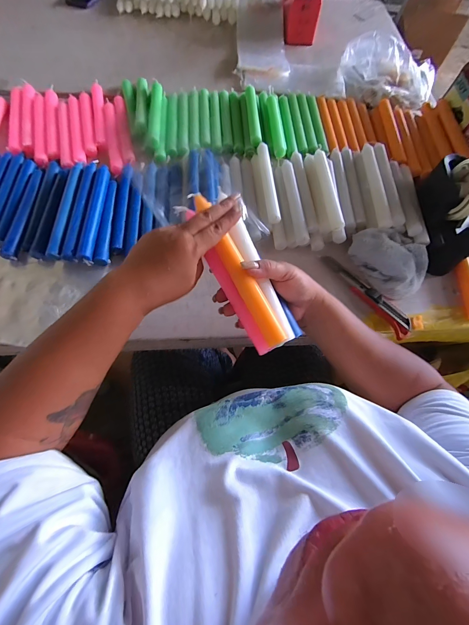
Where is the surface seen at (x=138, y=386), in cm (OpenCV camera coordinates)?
(-19.5, 15.0, 57.0)

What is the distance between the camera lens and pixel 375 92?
0.675 m

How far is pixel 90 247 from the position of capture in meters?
0.444

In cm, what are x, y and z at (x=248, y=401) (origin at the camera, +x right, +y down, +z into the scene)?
(1.5, 9.8, 31.2)

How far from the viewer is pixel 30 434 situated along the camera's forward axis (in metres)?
0.242

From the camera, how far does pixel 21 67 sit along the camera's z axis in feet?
2.262

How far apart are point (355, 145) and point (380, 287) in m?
0.342

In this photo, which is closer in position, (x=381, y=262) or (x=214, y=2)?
(x=381, y=262)

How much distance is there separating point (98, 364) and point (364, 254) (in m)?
0.436

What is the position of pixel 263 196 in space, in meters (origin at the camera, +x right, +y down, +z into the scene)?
(0.053, -0.217, 0.525)

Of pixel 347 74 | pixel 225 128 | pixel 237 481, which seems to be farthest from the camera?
pixel 347 74

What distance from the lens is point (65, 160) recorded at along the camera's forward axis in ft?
1.782

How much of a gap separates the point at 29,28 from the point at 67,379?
1035mm

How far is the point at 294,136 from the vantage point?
24.34 inches

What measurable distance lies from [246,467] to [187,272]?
0.190m

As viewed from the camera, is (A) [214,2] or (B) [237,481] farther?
(A) [214,2]

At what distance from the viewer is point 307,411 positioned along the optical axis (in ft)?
0.925

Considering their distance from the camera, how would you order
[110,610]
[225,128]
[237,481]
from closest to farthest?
[110,610] → [237,481] → [225,128]

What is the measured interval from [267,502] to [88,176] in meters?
0.563

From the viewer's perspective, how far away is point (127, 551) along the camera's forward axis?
0.198 m

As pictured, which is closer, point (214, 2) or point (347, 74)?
point (347, 74)

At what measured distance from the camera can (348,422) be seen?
0.860 ft

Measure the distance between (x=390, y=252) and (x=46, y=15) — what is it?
111.2 centimetres
